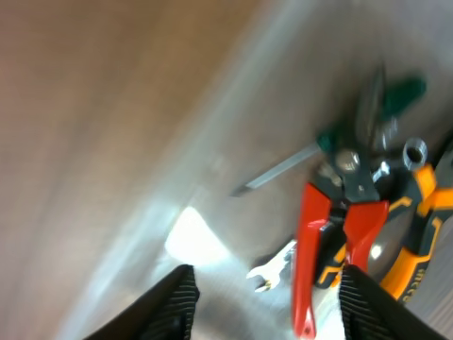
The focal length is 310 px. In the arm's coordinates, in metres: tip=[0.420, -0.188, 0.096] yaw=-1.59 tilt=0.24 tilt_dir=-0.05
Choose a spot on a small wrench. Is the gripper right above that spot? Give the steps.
Small wrench: at (269, 274)
Where the gripper would land: (268, 187)
Gap right in the picture ≈ 0.001 m
Gap up in the picture ≈ -0.063 m
Picture right, in the arm's axes = (cos(yaw), sin(yaw)) = (cos(-1.59), sin(-1.59)) = (-0.019, -1.000)
Picture up, in the arm's axes = (-sin(yaw), cos(yaw)) = (1.000, -0.019)
Move = gap right × picture right + gap up × picture up = 0.001 × (-0.019, -1.000) + (-0.063) × (1.000, -0.019) = (-0.063, 0.000) m
Goal = tip + move = (0.420, -0.188) + (-0.063, 0.000) = (0.357, -0.188) m
Distance to move = √((-0.063)² + 0.000²) = 0.063 m
Lined up (within 0.02 m)? 0.063 ≥ 0.02, so no
